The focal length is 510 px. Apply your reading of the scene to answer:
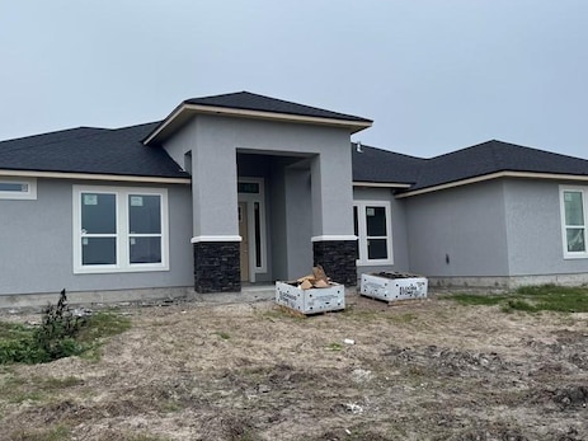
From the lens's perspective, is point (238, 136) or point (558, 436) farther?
point (238, 136)

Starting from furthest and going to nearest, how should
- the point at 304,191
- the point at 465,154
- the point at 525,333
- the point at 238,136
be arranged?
1. the point at 465,154
2. the point at 304,191
3. the point at 238,136
4. the point at 525,333

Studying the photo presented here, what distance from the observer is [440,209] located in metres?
16.4

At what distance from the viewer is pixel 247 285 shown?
14.0 meters

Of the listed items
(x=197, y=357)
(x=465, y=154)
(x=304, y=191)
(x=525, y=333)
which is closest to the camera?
(x=197, y=357)

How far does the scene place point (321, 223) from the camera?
1338 cm

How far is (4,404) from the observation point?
517 centimetres

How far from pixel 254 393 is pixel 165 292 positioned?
25.6 feet

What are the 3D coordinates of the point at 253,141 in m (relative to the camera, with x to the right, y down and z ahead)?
(-1.03, -1.99, 12.79)

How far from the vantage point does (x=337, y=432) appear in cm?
439

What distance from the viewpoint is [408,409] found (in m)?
5.08

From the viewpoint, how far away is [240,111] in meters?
12.2

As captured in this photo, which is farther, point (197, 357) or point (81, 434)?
point (197, 357)

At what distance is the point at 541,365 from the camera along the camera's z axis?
6969 millimetres

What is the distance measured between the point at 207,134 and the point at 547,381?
8.98 metres

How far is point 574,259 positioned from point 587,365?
9.31m

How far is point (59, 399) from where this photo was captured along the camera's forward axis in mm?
5308

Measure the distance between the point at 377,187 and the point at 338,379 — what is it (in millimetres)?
11380

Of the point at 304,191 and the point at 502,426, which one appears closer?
the point at 502,426

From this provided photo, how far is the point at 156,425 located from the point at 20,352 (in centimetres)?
356

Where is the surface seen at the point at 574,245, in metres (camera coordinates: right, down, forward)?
(8.28, 0.75, 15.32)

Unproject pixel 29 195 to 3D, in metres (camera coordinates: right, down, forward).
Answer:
(-6.25, -0.60, 11.73)

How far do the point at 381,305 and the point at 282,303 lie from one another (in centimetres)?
242
